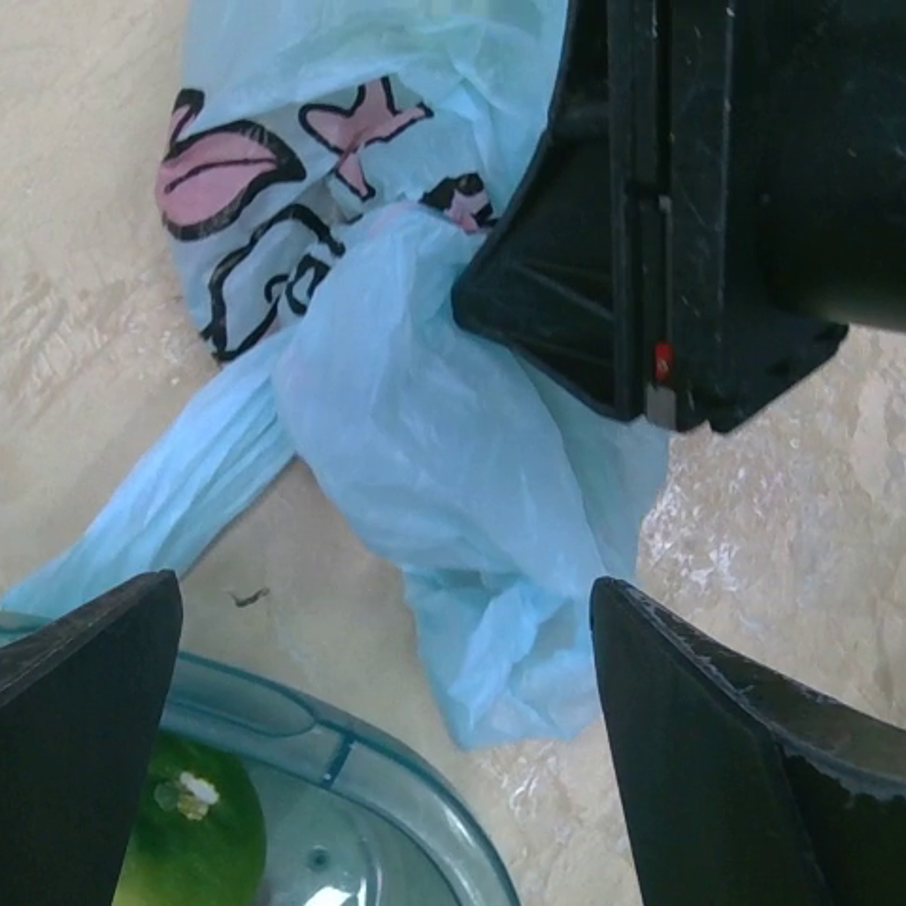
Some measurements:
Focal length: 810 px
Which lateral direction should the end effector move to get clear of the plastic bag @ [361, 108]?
right
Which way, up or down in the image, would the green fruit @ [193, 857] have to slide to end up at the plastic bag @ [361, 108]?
up
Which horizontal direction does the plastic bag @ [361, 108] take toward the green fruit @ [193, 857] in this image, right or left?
left
